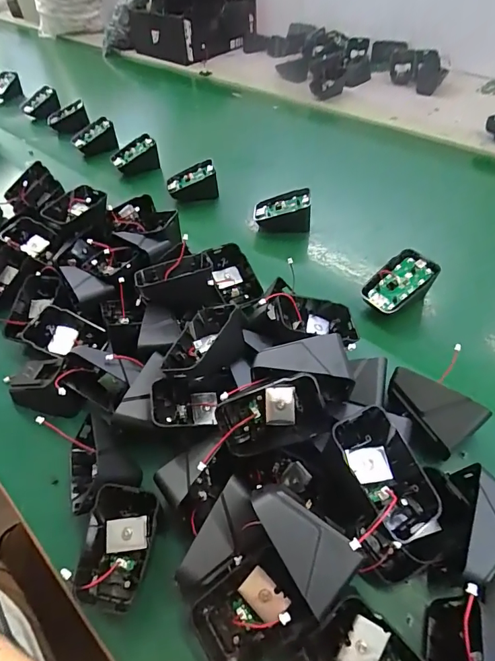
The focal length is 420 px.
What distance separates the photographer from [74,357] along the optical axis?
0.326 m

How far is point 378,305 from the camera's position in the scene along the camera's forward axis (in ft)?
1.304

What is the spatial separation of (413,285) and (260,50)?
0.930 meters

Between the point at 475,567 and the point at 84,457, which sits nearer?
the point at 475,567

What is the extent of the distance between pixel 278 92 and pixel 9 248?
2.291 feet

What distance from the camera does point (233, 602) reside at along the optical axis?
0.253 metres

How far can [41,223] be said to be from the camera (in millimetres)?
493

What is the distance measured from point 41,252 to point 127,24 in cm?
88.7

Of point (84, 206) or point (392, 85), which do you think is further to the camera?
point (392, 85)

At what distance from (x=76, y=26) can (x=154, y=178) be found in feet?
3.233

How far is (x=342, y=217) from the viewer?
832 mm

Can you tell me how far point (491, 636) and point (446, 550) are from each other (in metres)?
0.043

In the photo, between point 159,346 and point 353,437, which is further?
point 159,346

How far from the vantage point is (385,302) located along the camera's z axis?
0.394 m

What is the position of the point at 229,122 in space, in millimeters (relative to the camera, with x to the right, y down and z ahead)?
(-42, -489, 980)

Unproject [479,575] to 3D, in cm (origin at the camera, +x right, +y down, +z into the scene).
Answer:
(12.8, 13.5, 23.0)

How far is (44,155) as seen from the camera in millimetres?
705

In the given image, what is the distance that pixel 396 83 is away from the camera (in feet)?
2.619

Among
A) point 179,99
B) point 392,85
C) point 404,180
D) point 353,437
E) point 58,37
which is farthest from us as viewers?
point 58,37

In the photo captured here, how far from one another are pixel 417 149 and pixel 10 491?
709mm

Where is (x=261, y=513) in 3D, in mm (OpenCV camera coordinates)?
(8, 100, 228)

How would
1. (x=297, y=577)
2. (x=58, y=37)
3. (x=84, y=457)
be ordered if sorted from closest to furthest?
(x=297, y=577), (x=84, y=457), (x=58, y=37)

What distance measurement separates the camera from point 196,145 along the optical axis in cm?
105.0
